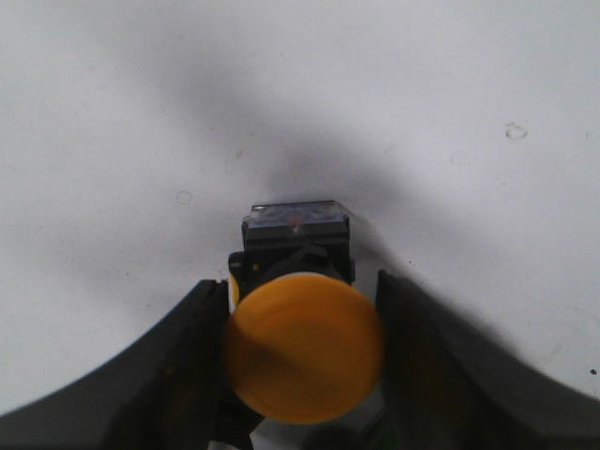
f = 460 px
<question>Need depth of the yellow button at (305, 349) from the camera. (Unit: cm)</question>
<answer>Roughly 10.3 centimetres.</answer>
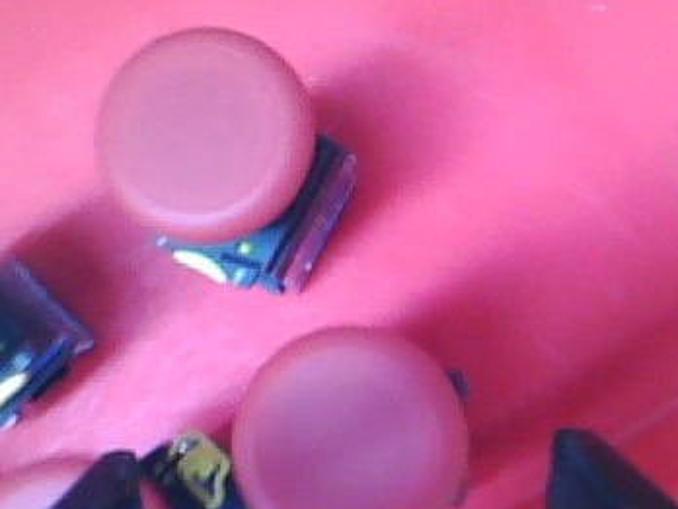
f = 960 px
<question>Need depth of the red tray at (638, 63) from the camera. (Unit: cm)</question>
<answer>Roughly 23.6 centimetres.</answer>
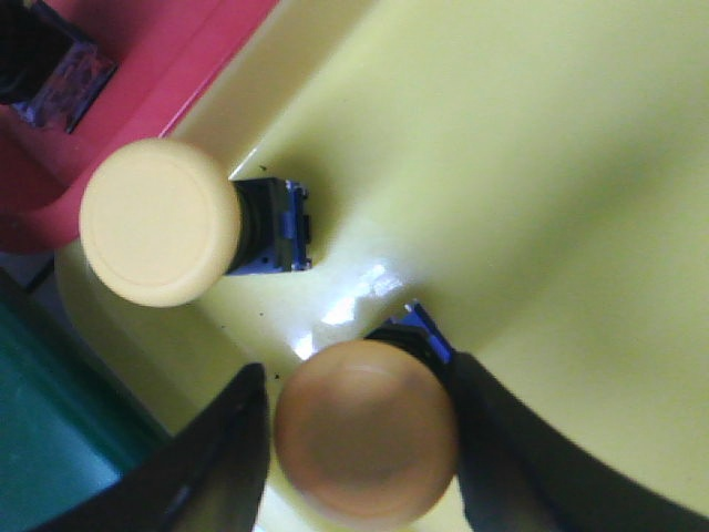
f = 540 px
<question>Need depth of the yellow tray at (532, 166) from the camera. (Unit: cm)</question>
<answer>Roughly 18.4 centimetres.</answer>
